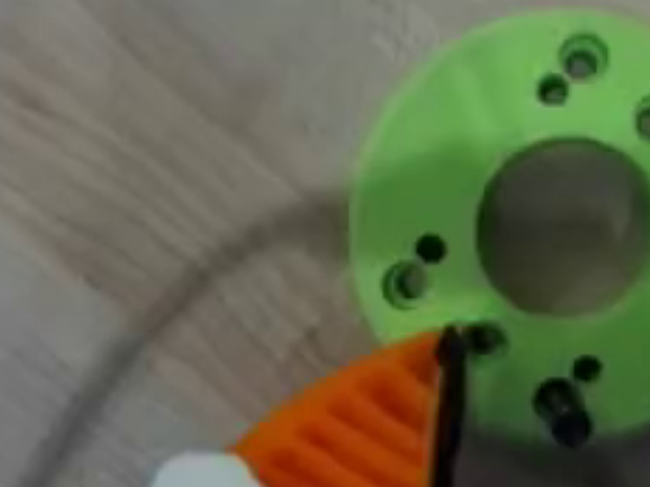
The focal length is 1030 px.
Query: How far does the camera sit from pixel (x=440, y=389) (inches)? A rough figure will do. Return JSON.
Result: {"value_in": 7}
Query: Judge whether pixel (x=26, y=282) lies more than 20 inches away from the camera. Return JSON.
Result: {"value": false}
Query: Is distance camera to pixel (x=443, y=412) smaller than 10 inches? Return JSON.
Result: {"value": true}
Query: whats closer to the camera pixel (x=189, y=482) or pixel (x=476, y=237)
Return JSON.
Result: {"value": "pixel (x=189, y=482)"}
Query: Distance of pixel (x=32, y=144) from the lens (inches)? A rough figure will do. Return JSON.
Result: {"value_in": 9}
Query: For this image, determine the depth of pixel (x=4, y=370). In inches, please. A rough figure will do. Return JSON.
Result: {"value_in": 9}
